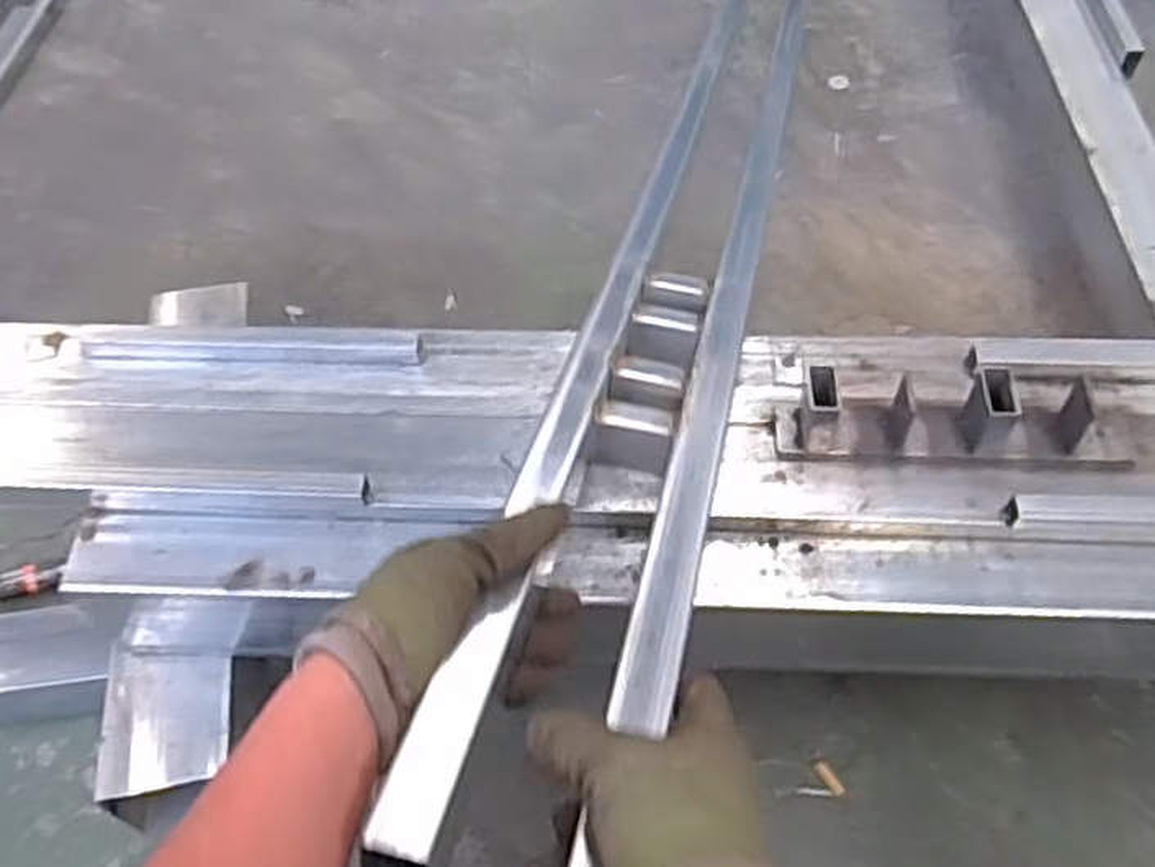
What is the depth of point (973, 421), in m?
0.686
